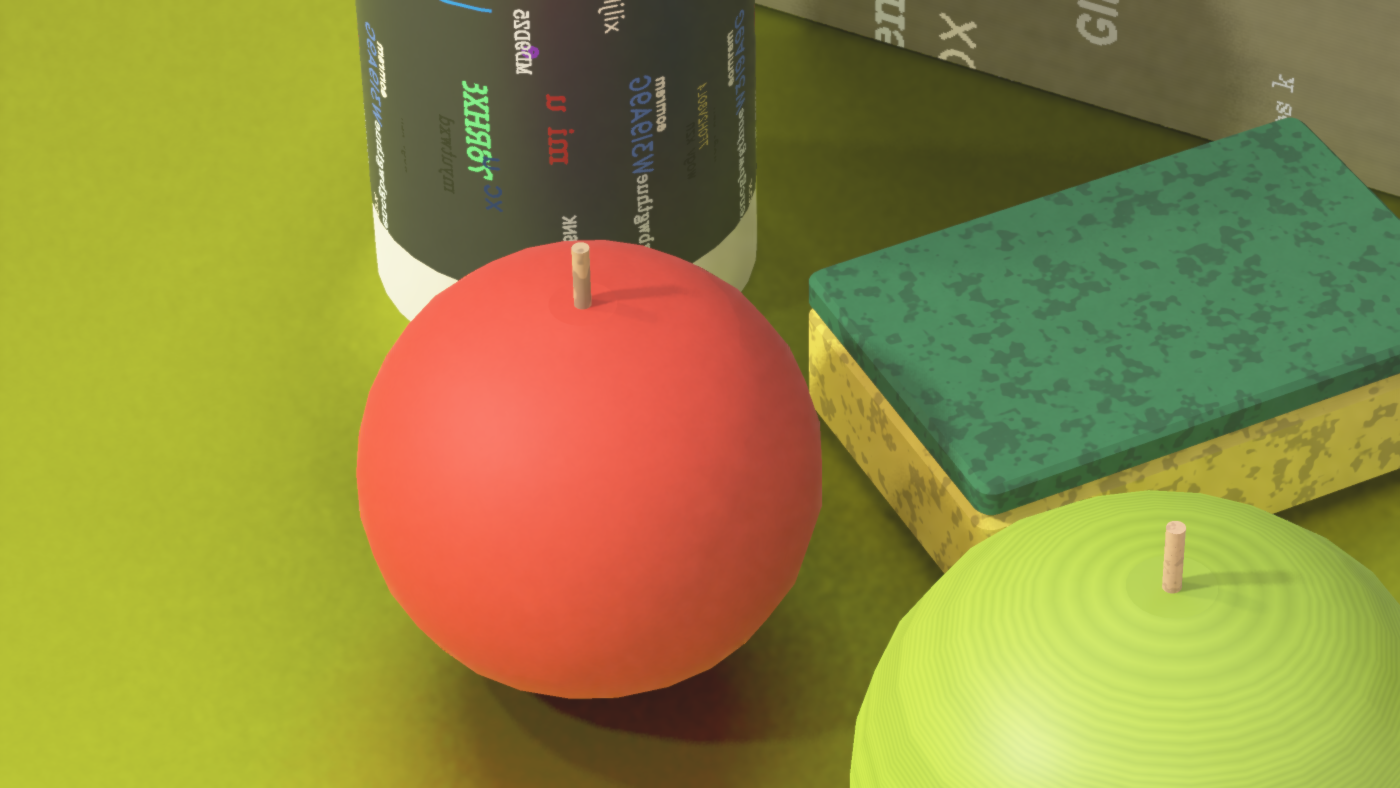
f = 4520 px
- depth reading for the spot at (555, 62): 68.7 cm
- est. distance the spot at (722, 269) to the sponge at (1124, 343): 7.6 cm
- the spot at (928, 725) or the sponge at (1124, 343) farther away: the sponge at (1124, 343)
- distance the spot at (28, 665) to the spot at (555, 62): 12.1 cm
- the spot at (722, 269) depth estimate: 73.1 cm
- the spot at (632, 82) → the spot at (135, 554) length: 10.5 cm
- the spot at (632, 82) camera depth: 69.3 cm
